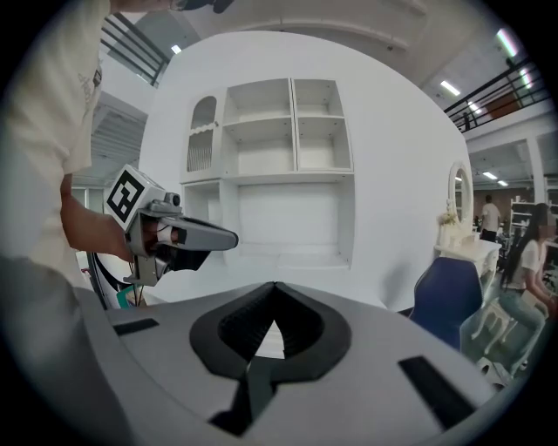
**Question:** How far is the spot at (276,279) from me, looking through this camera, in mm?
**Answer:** About 602 mm

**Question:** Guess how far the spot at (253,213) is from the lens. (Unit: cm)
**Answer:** About 91.9 cm

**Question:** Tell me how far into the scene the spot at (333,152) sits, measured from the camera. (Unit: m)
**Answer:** About 0.810 m

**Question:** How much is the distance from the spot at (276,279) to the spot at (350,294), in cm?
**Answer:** About 33.1 cm

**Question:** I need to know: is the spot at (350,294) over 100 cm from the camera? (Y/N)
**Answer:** N

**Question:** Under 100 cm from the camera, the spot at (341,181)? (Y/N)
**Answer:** Y

